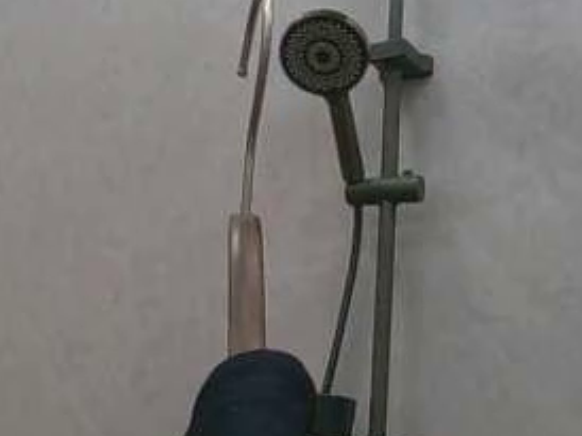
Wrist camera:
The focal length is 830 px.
Operator: Give the depth of the surface at [478, 20] relative to the camera. Use meters. Round it.
Robot: 1.2
Operator: Give the depth of the surface at [381, 101] relative to the camera. Use meters. Round it.
Robot: 1.3
Operator: Give the depth of the surface at [92, 58] relative to the camera. Use meters. Round it.
Robot: 1.6
Operator: Give the depth of the surface at [421, 279] relative to the camera. Use meters. Round it.
Robot: 1.2
